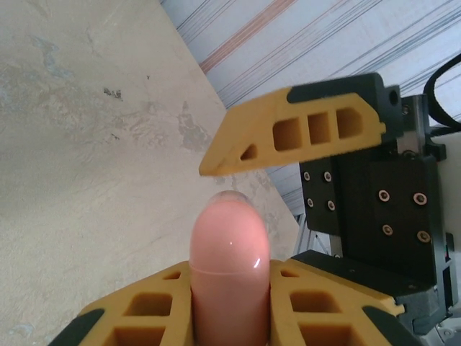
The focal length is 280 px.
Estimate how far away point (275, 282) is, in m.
0.08
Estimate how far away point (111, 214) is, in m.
0.31
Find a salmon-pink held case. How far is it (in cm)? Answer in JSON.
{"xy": [228, 245], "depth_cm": 7.0}
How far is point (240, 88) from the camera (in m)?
0.73
